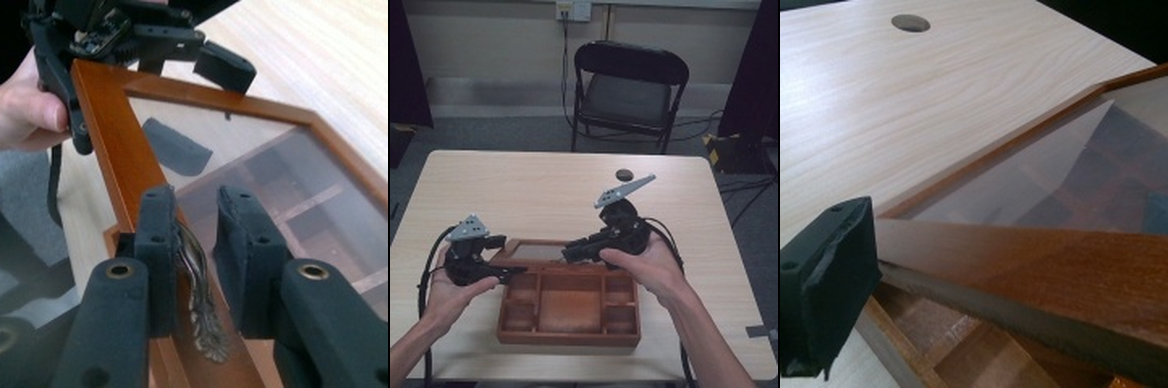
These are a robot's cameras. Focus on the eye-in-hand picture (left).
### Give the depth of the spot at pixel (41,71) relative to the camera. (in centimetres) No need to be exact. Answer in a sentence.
The camera sees the spot at pixel (41,71) at a depth of 20 cm.

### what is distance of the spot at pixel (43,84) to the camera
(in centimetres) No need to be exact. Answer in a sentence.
The z-distance from the camera to the spot at pixel (43,84) is 21 cm.

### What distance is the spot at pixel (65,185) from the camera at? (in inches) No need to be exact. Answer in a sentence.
The spot at pixel (65,185) is at a depth of 16 in.

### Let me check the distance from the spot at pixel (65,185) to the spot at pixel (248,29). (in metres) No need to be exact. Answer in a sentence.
The spot at pixel (248,29) lies at a distance from the spot at pixel (65,185) of about 0.31 m.

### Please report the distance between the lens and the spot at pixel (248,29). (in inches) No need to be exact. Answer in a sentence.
The camera sees the spot at pixel (248,29) at a depth of 18 in.

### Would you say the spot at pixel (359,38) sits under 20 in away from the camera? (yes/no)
yes

